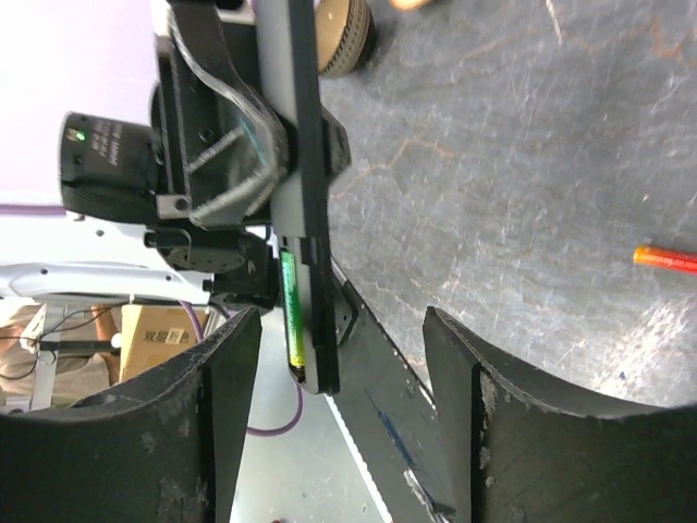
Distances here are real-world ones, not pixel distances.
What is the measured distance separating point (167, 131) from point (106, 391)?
15.8cm

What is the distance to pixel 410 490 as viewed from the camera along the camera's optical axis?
1.231 feet

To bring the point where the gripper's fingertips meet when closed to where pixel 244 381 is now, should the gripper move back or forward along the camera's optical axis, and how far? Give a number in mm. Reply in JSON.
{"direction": "back", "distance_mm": 26}

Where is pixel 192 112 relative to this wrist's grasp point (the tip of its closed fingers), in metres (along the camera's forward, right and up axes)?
(0.038, -0.066, 0.084)

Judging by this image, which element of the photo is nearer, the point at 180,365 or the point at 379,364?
the point at 180,365

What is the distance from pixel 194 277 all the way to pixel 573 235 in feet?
1.14

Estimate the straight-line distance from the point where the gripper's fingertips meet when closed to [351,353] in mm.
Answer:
341

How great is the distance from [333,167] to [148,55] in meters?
0.61

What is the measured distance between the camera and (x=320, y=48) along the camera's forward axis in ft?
1.74

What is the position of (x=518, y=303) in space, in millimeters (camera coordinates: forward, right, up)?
(313, 127, -30)

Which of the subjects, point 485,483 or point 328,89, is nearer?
point 485,483

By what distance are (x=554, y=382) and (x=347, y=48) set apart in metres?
0.49

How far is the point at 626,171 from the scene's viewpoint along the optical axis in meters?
0.26

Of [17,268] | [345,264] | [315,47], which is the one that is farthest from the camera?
[345,264]

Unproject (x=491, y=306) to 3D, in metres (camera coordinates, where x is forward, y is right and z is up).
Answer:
(0.333, 0.114, -0.035)

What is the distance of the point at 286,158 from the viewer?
12.8cm

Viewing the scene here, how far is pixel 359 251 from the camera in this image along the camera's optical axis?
49.6 centimetres

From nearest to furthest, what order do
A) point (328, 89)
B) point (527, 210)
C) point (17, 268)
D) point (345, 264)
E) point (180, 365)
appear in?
point (180, 365) < point (527, 210) < point (17, 268) < point (345, 264) < point (328, 89)

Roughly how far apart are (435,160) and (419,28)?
161mm

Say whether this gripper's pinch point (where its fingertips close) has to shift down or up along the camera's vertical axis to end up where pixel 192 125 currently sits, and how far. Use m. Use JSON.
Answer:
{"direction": "up", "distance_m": 0.078}

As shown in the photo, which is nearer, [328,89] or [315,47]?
[315,47]

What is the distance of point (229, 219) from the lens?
18.6cm

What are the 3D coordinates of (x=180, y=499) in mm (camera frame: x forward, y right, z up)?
(76, -30, -43)

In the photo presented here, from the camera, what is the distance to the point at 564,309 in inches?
11.15

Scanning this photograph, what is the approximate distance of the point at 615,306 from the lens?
0.843ft

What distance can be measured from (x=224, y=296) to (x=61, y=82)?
41.0cm

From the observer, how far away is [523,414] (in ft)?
0.22
